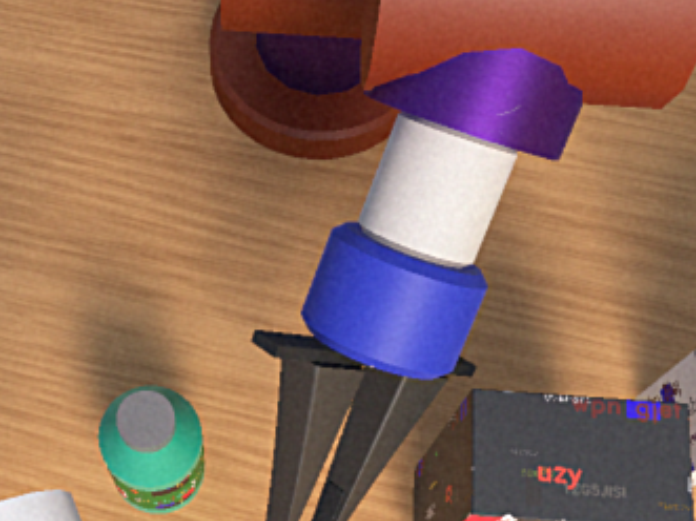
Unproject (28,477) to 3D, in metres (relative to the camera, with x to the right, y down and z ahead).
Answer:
(-0.192, 0.132, 0.693)

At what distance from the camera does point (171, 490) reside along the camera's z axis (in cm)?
63.6

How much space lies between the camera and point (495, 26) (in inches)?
18.10

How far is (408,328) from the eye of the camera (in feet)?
1.625

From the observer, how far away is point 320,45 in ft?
2.345

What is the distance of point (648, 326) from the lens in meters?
0.768

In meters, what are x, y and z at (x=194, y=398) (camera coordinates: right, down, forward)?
(-0.094, 0.085, 0.722)

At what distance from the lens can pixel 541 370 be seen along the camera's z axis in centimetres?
75.0

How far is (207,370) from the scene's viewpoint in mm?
729

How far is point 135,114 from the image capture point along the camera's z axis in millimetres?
791

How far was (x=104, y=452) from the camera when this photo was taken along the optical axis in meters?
0.618
